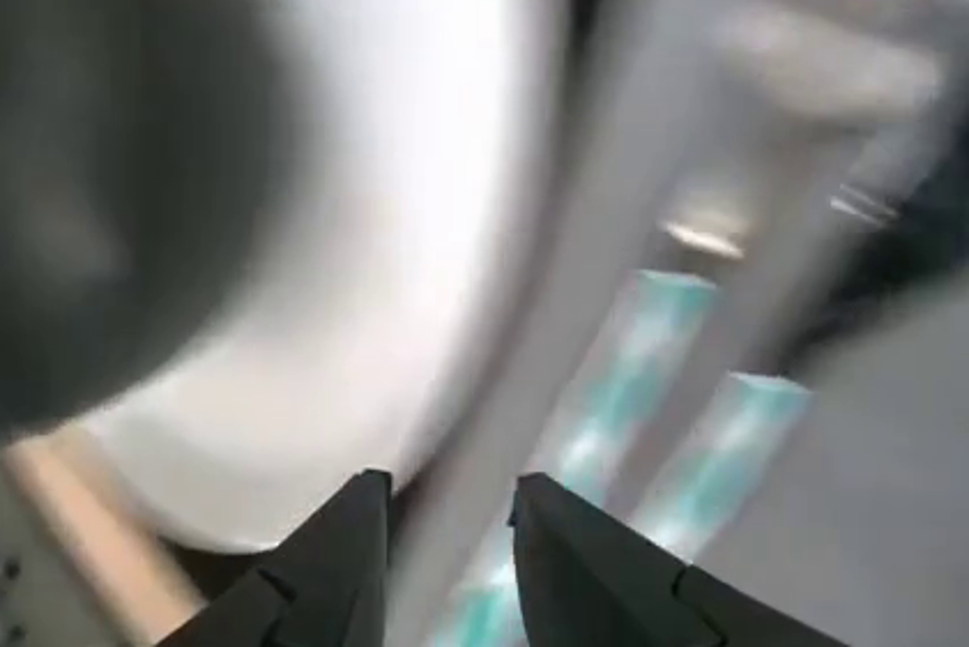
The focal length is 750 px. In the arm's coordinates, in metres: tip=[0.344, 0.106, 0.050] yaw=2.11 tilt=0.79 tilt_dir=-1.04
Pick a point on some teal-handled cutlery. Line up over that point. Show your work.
Teal-handled cutlery: at (629, 413)
Spot straight below the gripper: (613, 433)
Error right in the image ≈ 0.003 m
Error up in the image ≈ 0.004 m
Image right, in the arm's axes = (cos(yaw), sin(yaw)) = (cos(2.11), sin(2.11)) = (-0.513, 0.858)
Image up, in the arm's axes = (-sin(yaw), cos(yaw)) = (-0.858, -0.513)
Move = error right * image right + error up * image up = 0.003 * (-0.513, 0.858) + 0.004 * (-0.858, -0.513) = (-0.005, 0.001) m
New position = tip + move = (0.344, 0.106) + (-0.005, 0.001) = (0.339, 0.107) m
Distance to move = sqrt((-0.005)^2 + 0.001^2) = 0.005 m
Lined up already (within 0.02 m)? 0.005 < 0.02, so yes
